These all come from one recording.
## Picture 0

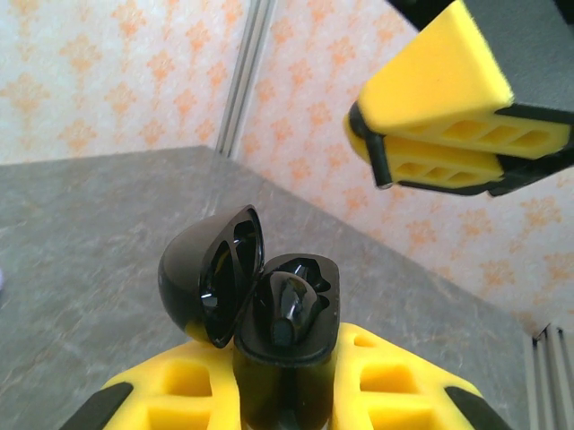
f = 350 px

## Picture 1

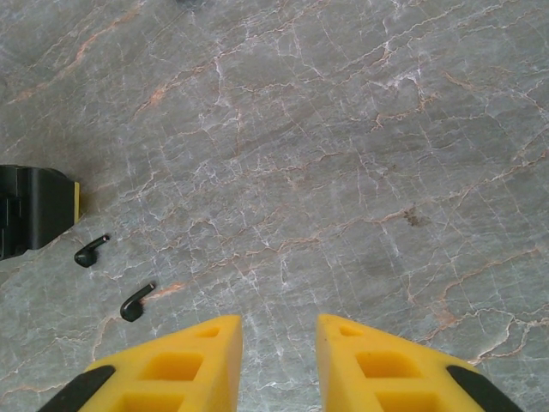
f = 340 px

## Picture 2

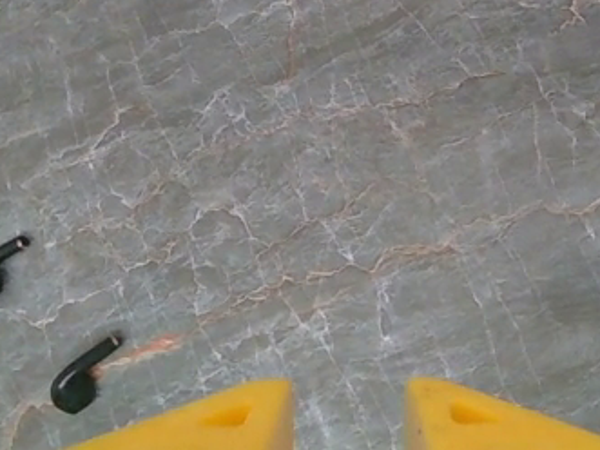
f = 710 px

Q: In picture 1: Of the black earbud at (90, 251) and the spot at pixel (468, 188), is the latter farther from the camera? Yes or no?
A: No
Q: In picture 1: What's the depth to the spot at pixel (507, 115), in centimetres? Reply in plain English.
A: The z-distance from the camera to the spot at pixel (507, 115) is 21.6 centimetres.
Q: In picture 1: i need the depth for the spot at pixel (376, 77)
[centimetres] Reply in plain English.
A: The distance from the camera to the spot at pixel (376, 77) is 24.5 centimetres.
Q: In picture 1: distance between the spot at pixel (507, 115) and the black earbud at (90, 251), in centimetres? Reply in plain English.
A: From the spot at pixel (507, 115) to the black earbud at (90, 251) it is 33.0 centimetres.
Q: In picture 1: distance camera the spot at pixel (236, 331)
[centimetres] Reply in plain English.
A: The depth at the spot at pixel (236, 331) is 8.3 centimetres.
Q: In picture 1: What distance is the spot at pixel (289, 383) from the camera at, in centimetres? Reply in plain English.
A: Looking through the camera, the spot at pixel (289, 383) is about 22.4 centimetres away.
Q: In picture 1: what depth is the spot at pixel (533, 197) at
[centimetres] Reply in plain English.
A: The distance between the camera and the spot at pixel (533, 197) comes out to 20.3 centimetres.
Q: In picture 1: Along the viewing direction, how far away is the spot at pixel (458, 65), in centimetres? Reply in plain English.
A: The spot at pixel (458, 65) appears at a camera distance of 23.0 centimetres.
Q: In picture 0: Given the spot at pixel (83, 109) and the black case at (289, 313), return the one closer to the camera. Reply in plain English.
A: In the depth comparison of the spot at pixel (83, 109) and the black case at (289, 313), the closer one is the black case at (289, 313).
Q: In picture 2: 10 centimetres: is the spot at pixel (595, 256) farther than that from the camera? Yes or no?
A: Yes
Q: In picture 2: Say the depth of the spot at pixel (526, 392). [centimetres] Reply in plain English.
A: The estimated depth of the spot at pixel (526, 392) from the camera is 23.2 centimetres.
